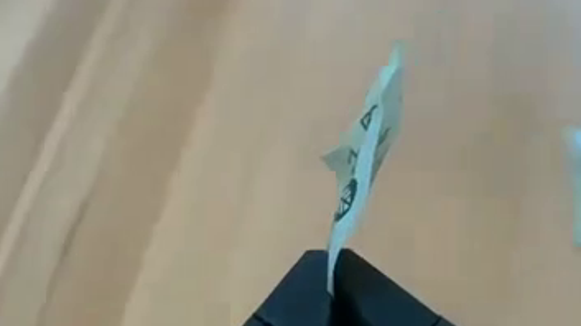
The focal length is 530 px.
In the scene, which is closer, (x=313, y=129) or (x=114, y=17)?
(x=313, y=129)

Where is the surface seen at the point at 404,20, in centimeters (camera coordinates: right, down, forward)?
(6.9, -8.7, 33.3)

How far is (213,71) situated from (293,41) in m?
0.054

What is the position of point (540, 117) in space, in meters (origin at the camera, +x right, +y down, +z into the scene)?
(0.134, -0.024, 0.294)

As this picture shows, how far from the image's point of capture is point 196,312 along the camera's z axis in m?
0.276

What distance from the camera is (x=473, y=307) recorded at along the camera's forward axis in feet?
0.850

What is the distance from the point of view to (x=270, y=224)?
0.953 ft

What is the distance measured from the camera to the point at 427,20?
13.03 inches

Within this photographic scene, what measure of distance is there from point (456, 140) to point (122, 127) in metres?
0.199

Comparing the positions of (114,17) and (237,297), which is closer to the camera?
(237,297)

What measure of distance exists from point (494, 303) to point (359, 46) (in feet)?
0.542

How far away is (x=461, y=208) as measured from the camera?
28.0 centimetres

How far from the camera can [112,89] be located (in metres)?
0.344

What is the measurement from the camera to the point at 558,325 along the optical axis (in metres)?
0.251

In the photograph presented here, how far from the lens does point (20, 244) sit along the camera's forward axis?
30.6 centimetres

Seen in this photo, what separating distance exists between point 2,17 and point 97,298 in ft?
0.767

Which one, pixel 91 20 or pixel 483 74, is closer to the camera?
pixel 483 74

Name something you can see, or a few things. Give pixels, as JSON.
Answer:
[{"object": "Stevia packet", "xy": [364, 144]}]
